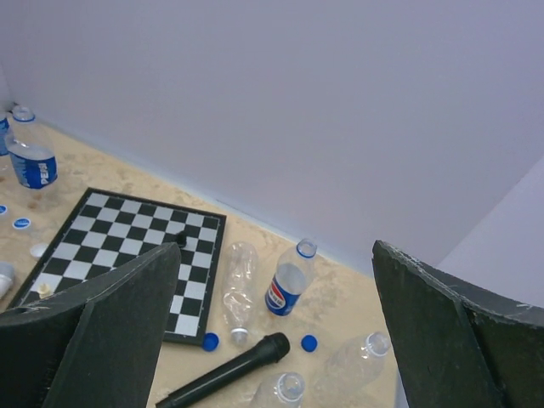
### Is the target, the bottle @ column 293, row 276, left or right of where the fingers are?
Easy: right.

